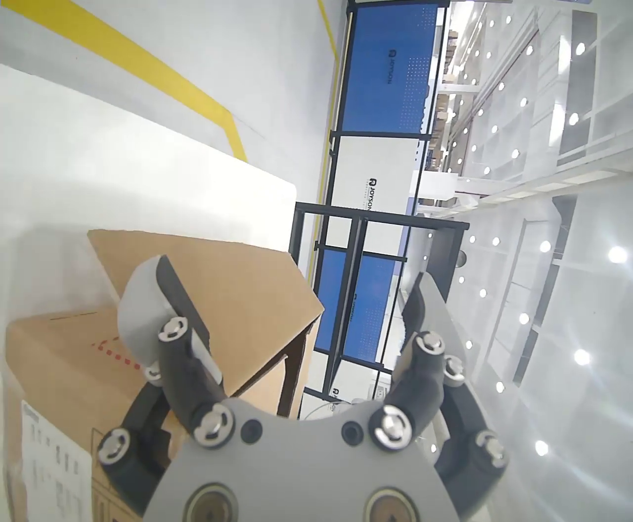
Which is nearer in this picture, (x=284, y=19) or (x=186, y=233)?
(x=186, y=233)

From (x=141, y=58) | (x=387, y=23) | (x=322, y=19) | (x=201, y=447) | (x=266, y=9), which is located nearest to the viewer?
(x=201, y=447)

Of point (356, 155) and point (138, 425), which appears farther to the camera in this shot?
point (356, 155)

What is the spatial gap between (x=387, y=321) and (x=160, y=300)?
10.842 feet

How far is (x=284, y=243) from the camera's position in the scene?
584 mm

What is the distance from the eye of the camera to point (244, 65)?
119.9cm

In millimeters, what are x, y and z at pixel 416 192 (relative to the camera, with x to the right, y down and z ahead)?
(1355, -868, 2778)

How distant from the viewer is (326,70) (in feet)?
7.533

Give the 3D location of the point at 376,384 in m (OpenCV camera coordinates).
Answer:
(1.049, 1.698, 3.332)

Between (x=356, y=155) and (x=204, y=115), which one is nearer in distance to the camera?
(x=204, y=115)

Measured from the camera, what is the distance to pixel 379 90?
261.1 centimetres

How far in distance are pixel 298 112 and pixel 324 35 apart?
89.0 cm

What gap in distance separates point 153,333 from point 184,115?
1.146 metres

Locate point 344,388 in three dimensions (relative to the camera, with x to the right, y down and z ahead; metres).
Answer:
(0.632, 1.824, 3.489)

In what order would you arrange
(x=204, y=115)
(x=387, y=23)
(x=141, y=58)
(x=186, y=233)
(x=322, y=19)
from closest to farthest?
(x=186, y=233) → (x=141, y=58) → (x=204, y=115) → (x=322, y=19) → (x=387, y=23)

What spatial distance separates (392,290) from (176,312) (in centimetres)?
319.1

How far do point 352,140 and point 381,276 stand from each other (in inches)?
67.23

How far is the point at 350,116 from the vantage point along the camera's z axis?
2771mm

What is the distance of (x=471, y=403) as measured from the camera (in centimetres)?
7.3

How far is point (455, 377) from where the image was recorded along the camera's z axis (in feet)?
0.252

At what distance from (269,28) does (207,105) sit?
30.05 inches

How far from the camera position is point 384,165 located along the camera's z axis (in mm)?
2790

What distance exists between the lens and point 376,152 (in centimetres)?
278.7
